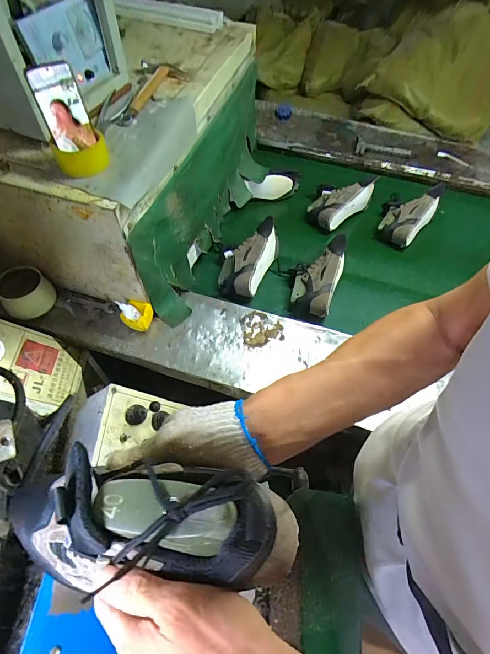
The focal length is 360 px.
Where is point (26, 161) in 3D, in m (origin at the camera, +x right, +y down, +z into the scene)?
(-0.434, -0.328, 0.708)

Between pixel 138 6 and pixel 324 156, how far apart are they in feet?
2.451

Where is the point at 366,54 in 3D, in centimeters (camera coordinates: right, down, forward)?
(61.7, -138.7, 181.5)

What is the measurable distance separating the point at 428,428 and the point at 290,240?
84.8 cm

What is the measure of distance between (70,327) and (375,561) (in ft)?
2.724

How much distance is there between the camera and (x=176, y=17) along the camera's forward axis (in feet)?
3.603

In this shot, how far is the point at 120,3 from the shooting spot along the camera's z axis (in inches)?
44.47

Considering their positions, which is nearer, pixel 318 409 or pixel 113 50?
pixel 318 409

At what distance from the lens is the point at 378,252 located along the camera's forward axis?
1.135 metres

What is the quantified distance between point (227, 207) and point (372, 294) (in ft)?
1.777

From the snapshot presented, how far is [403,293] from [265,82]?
168.1cm

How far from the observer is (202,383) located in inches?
34.44

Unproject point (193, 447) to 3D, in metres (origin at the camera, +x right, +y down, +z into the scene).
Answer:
(-0.045, 0.104, 0.308)

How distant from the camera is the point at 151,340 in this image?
35.31 inches

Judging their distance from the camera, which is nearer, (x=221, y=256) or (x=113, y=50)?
(x=113, y=50)

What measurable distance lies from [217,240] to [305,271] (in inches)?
11.64

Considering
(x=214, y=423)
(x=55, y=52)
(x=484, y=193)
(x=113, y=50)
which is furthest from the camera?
(x=484, y=193)

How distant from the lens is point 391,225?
112.2 centimetres

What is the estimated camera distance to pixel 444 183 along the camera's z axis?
47.89 inches

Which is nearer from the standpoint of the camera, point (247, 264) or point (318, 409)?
point (318, 409)

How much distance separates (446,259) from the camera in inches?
44.14

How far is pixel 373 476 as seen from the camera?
0.474m

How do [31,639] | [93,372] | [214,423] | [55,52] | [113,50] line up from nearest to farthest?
[214,423]
[31,639]
[55,52]
[113,50]
[93,372]
